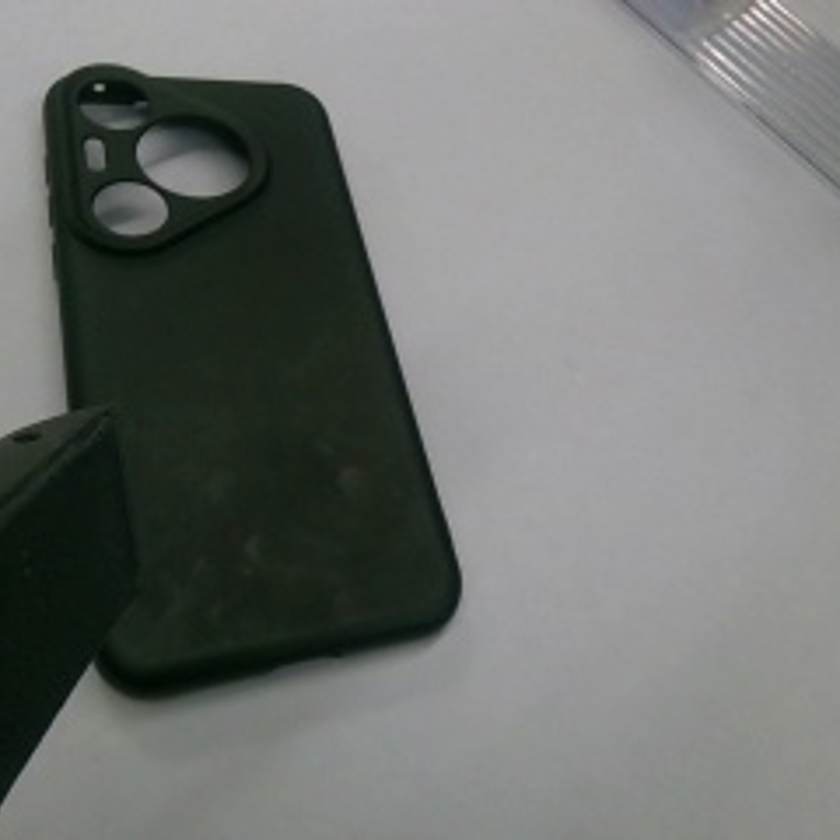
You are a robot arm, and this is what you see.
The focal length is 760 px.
How much jaw opening does the black phone case at <222, 320> require (inches)? Tell me briefly.
3.0 inches, roughly.
How far is the black phone case at <222, 320> from where the picture was taken (inches)? Tell me briefly.
Depth: 7.2 inches.
